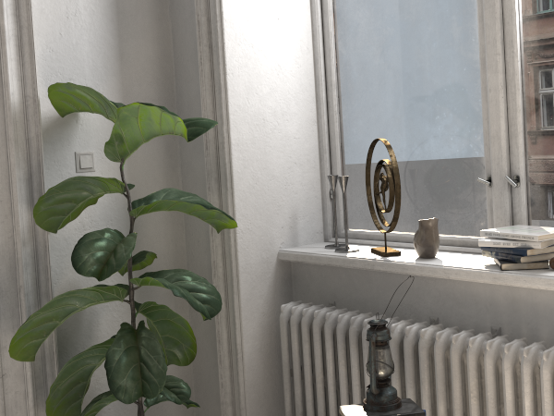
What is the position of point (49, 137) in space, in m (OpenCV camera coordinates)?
(-0.85, -0.26, 3.07)

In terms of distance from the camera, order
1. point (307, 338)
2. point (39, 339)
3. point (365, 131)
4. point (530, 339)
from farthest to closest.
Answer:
1. point (365, 131)
2. point (307, 338)
3. point (39, 339)
4. point (530, 339)

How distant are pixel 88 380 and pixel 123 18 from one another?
4.60 ft

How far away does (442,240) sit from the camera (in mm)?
3018

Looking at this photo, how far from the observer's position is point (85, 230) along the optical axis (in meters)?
3.17

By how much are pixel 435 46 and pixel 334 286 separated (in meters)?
0.98

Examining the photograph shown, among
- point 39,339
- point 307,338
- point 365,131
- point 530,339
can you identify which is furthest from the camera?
point 365,131

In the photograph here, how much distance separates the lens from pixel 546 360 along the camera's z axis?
2279 millimetres

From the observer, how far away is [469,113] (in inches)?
114

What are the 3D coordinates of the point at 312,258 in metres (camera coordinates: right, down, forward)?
(0.14, 0.19, 3.15)

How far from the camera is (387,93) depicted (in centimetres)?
318

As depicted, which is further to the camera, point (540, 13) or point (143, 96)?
point (143, 96)

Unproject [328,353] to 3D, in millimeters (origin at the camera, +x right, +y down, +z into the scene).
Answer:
(185, 523, 2967)

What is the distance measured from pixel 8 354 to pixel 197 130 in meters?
1.14

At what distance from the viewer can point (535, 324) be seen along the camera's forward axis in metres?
2.50

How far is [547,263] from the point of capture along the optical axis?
248cm

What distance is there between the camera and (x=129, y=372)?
270 centimetres

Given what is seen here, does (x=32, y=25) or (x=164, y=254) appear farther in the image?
(x=164, y=254)

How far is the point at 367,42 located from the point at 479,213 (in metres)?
0.84

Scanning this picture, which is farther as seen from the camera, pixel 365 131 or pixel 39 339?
pixel 365 131

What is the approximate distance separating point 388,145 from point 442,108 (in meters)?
0.27

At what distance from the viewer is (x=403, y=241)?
3.17m

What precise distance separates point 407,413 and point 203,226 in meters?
1.33
